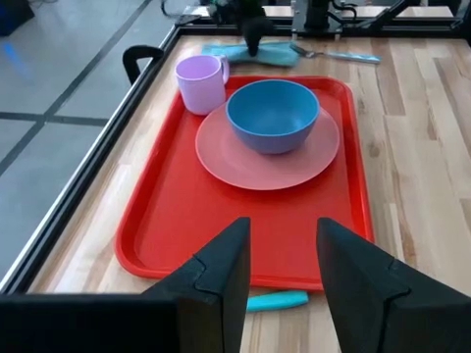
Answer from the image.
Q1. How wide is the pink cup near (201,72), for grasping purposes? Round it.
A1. Measured across, the pink cup near (201,72) comes to 8 cm.

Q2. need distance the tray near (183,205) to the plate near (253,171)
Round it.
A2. The Euclidean distance from the tray near (183,205) to the plate near (253,171) measures 12 cm.

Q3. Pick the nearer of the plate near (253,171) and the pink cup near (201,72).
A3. Comparing how far the plate near (253,171) and the pink cup near (201,72) are from the camera, the nearer is the plate.

